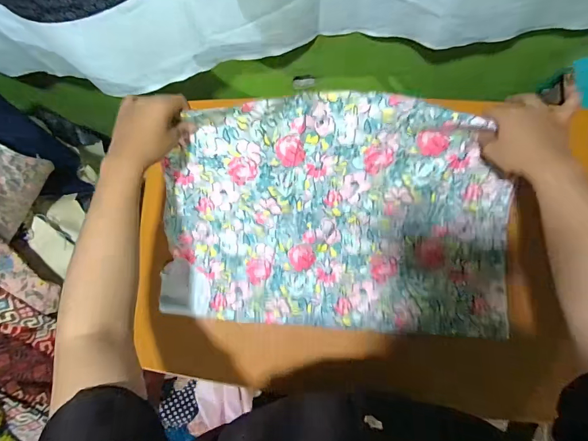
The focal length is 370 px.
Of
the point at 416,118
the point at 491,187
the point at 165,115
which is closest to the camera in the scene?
the point at 165,115

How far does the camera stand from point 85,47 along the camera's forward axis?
0.626 m

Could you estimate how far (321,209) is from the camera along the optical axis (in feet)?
1.862

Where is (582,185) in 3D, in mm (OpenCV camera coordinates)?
(285, -35, 393)

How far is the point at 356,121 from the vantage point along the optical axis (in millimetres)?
513

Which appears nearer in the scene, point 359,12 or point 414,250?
point 414,250

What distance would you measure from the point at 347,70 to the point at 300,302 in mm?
608

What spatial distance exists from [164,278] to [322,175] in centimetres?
30.7

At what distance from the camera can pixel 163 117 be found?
42.0cm

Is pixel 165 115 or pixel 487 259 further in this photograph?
pixel 487 259

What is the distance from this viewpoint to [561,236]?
0.388m

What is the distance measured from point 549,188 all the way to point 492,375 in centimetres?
31.1

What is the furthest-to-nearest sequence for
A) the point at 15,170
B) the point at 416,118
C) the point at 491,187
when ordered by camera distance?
the point at 15,170
the point at 491,187
the point at 416,118

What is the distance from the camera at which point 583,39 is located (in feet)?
2.459

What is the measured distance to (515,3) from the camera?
62.5 centimetres

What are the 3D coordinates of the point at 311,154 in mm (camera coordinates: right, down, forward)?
(24, -96, 534)

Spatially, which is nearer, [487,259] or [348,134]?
[348,134]

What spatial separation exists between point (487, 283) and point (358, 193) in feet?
0.771

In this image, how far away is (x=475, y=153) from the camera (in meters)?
0.535

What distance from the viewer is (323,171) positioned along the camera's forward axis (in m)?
0.549

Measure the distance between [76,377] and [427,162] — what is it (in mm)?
501

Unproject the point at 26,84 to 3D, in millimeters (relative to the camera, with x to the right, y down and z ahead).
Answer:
(-695, -355, 892)

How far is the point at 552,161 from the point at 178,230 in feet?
1.590
